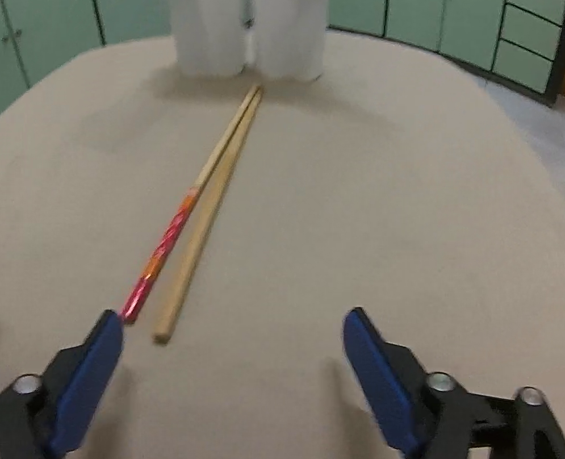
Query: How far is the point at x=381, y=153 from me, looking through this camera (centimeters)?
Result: The point at x=381, y=153 sits about 22.6 centimeters away.
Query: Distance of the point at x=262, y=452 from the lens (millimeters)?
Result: Roughly 104 millimeters from the viewpoint.
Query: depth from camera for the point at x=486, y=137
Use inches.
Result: Maybe 10.0 inches.
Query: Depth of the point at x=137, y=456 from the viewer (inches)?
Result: The depth is 3.9 inches.
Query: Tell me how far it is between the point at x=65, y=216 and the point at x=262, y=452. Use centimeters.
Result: roughly 16.8 centimeters
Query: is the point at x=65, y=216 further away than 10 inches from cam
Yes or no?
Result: No.
